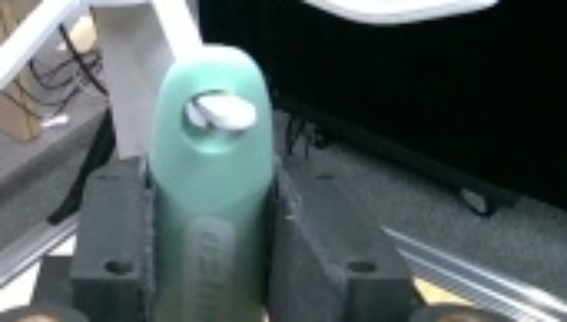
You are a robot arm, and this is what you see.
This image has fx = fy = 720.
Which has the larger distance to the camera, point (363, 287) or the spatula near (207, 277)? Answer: The spatula near (207, 277).
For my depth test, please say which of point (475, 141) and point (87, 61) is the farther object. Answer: Point (87, 61).
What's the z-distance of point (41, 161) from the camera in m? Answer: ~1.74 metres.
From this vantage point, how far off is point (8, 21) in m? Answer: ~1.63 metres.
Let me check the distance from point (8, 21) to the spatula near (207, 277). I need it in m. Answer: ~1.69 metres.
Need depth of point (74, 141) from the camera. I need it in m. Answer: ~1.81 metres.
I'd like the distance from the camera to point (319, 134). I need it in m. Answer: ~1.81 metres.
